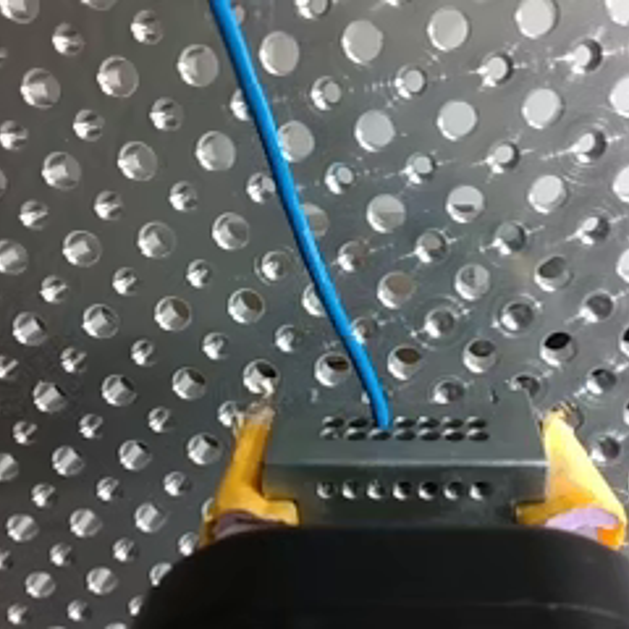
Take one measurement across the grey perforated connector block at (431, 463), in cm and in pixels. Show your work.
Actual span ~ 4.1 cm
Opposite edges: (264, 475), (544, 456)
Apparent span = sqrt((544 - 264)**2 + (475 - 456)**2) = 281 px
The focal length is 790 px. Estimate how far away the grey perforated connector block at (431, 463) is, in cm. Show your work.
Distance from the camera = focal length * actual span / apparent span = 790 * 4.1 / 281 = 11.5 cm
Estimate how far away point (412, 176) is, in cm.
19.4
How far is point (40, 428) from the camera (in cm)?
22.4
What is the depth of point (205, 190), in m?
0.199
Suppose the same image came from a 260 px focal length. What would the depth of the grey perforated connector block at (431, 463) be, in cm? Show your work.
Distance from the camera = focal length * actual span / apparent span = 260 * 4.1 / 281 = 3.8 cm
